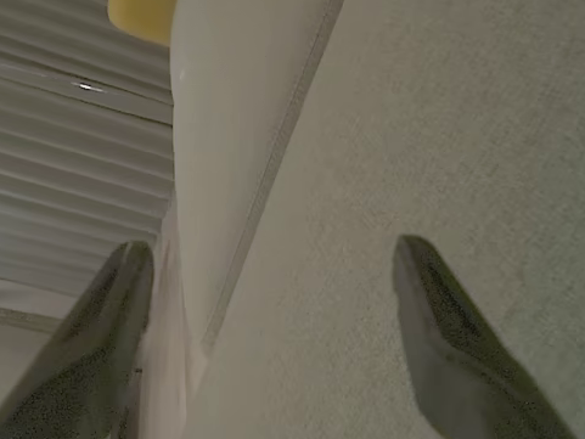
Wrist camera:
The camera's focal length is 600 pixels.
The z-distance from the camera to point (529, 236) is 18 cm.
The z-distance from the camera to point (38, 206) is 404 cm.
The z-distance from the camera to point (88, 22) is 362 cm.
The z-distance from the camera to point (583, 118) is 17 cm.
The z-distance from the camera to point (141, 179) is 409 cm.
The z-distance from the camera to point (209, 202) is 78 cm.
